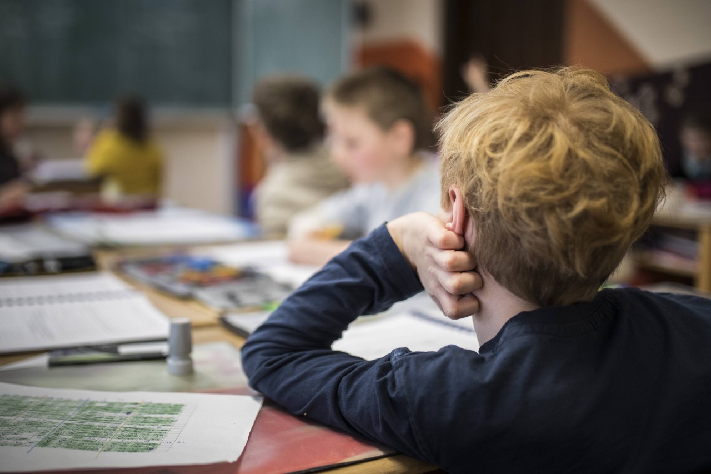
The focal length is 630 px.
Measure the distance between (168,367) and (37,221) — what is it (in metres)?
1.70

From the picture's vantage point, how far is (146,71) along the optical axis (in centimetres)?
475

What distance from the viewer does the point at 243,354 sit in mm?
773

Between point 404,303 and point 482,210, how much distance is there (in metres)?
0.59

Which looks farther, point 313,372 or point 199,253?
point 199,253

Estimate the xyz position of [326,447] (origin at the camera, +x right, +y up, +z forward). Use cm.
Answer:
(-3, -21, 63)

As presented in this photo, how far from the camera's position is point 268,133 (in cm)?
243

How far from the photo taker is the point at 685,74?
3.59 meters

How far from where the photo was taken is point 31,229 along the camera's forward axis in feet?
6.77

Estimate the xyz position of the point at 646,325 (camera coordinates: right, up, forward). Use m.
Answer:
(0.28, -0.09, 0.62)

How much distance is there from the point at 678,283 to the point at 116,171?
3511mm

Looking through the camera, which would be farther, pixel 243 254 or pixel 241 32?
pixel 241 32

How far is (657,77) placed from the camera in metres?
3.74

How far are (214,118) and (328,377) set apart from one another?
15.5 feet

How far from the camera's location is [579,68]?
664 mm

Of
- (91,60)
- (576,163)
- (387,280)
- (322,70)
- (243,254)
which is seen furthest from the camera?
(322,70)

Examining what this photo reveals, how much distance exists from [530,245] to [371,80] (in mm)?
1250

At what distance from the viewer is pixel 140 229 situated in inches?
79.4

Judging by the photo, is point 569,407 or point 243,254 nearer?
point 569,407

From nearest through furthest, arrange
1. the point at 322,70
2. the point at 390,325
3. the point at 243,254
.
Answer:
the point at 390,325 < the point at 243,254 < the point at 322,70

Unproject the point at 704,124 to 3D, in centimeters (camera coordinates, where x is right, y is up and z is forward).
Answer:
(190, 61, 345)

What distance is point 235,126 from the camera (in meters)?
5.22

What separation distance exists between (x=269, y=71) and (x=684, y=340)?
15.9 feet
